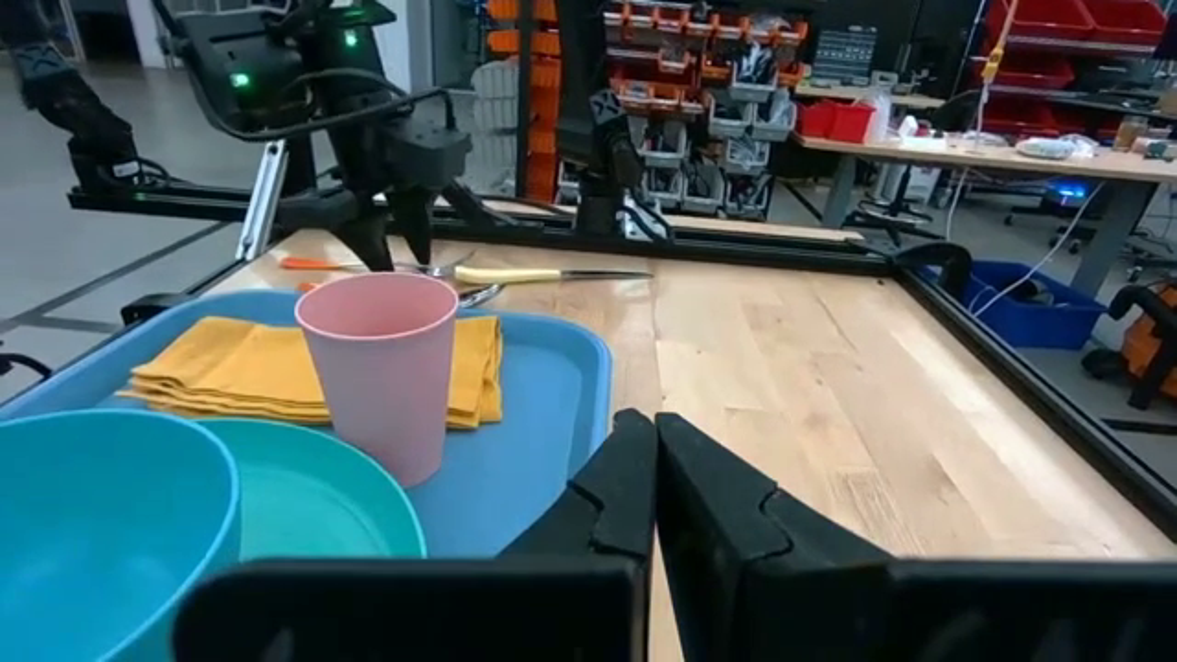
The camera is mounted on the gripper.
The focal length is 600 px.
At its longest, the cup measures roughly 104 millimeters.
To grasp the cup, the gripper must open about 68 millimeters.
For the pale-yellow knife handle versus the cup, closer to the camera is the cup.
